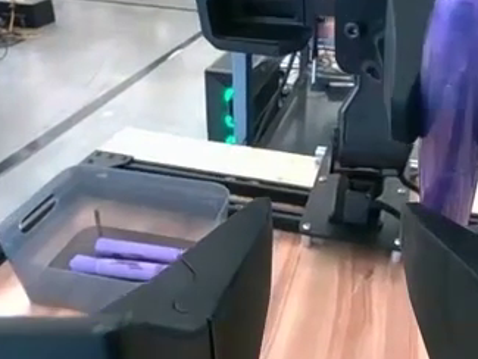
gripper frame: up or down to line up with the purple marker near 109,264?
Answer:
down
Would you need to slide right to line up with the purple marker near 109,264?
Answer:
no
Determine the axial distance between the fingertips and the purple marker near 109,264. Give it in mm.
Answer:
around 321 mm
